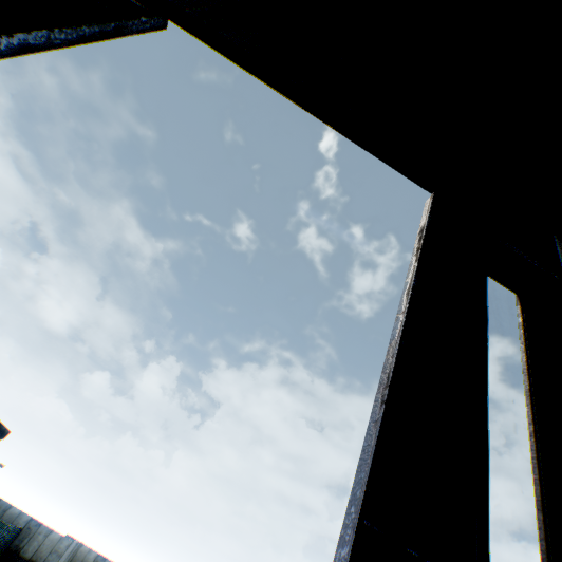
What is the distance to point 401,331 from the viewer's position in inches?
145

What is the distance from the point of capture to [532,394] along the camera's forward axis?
395 cm

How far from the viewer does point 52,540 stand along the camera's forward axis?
33.8m

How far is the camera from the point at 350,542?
89.2 inches

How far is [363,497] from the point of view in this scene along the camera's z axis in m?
2.45

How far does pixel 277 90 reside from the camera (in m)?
6.21

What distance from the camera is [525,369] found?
14.0 ft

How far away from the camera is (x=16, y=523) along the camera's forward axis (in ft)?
111

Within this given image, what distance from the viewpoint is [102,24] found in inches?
204
